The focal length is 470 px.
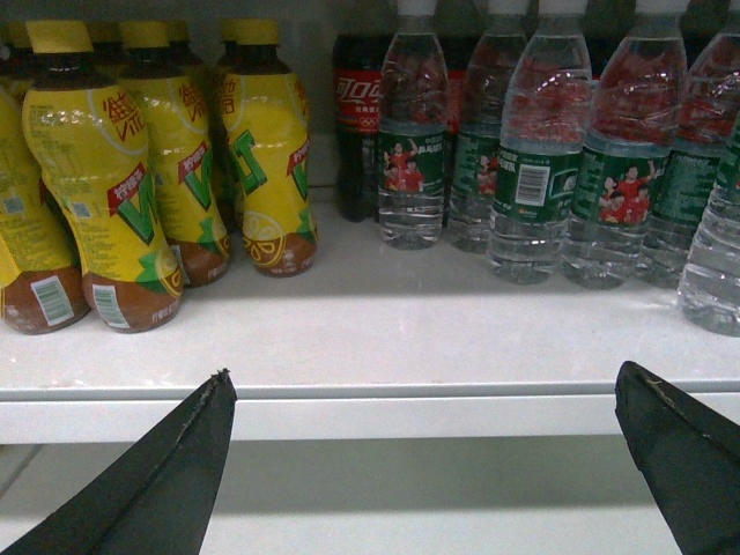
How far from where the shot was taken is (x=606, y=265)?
389mm

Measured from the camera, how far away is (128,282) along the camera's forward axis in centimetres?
32.3

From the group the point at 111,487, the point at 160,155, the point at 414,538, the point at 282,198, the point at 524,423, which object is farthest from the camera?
the point at 414,538

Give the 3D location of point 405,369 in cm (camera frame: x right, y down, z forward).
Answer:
(1.7, 5.4, 31.5)

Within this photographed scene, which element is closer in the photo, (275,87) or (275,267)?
(275,87)

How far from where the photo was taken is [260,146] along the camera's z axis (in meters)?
0.351

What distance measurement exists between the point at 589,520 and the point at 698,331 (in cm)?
25.0

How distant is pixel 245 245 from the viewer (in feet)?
1.337

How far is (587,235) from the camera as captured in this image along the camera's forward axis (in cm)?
38.2

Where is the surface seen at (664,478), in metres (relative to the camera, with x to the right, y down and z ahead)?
(0.053, 0.035, 0.087)

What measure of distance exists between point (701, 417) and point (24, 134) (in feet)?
1.153

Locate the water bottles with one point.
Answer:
(538, 174)

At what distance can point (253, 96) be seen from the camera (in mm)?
336

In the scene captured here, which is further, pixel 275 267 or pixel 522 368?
pixel 275 267

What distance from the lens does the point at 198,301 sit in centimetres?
38.6

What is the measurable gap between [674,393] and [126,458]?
97 mm

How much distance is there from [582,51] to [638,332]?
212 millimetres

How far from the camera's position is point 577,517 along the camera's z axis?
486 mm
